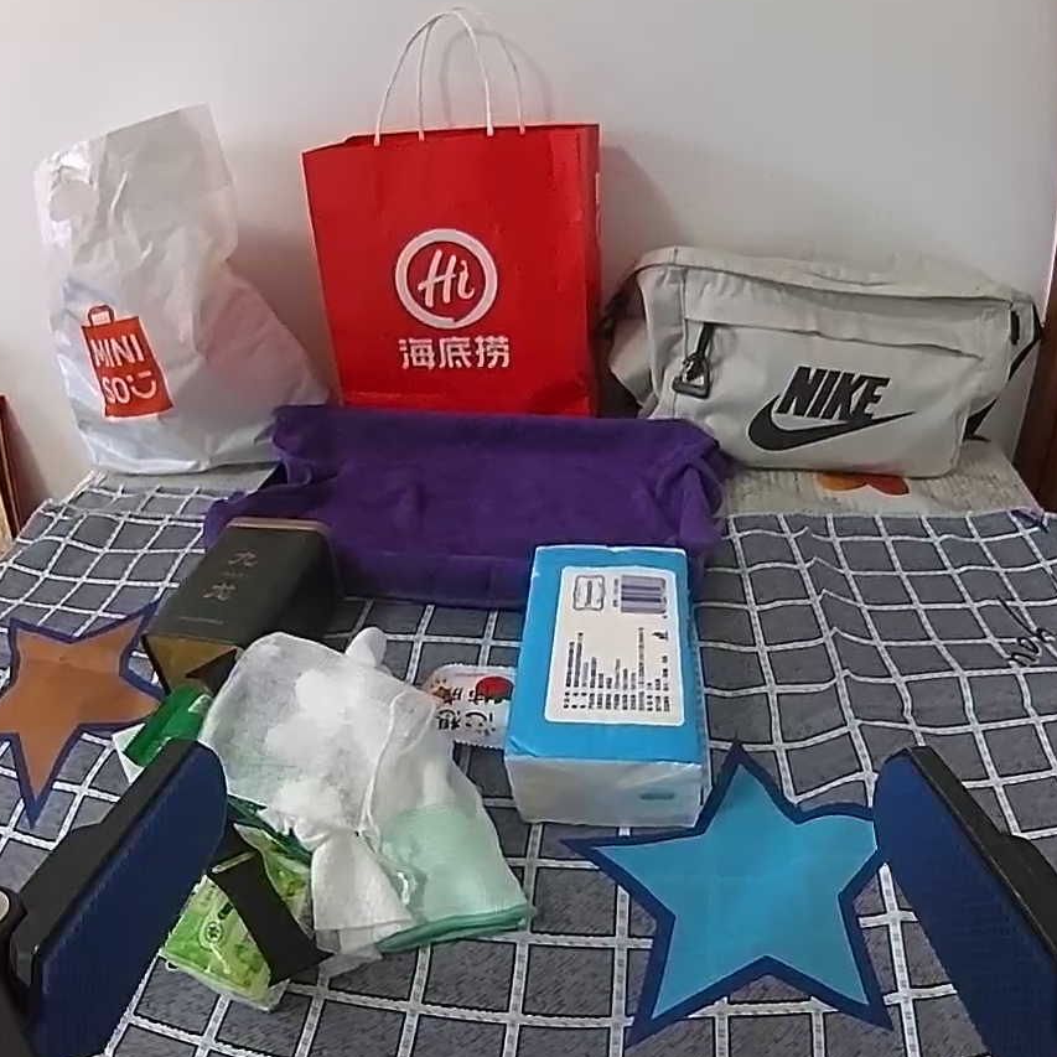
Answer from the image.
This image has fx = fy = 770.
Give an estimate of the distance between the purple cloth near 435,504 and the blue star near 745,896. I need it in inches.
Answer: roughly 15.1 inches
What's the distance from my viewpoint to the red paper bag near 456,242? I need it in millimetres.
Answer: About 579 millimetres from the camera.
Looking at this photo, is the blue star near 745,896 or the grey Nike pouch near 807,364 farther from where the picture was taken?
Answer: The grey Nike pouch sits farther back.
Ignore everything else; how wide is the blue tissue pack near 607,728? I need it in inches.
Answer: Something like 3.5 inches.
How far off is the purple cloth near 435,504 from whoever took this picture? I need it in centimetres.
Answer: Looks like 59.5 centimetres.
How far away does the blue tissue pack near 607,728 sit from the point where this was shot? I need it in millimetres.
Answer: Depth: 339 millimetres.
